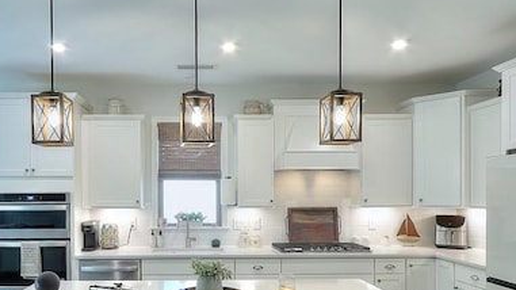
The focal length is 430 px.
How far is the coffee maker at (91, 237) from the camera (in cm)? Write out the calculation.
Endpoints: (90, 220), (90, 250)
True size ≈ 31.8 cm
Apparent size = 250 − 220 = 30 px
Distance from the camera = focal length × true size / apparent size = 430 × 31.8 / 30 = 455.8 cm
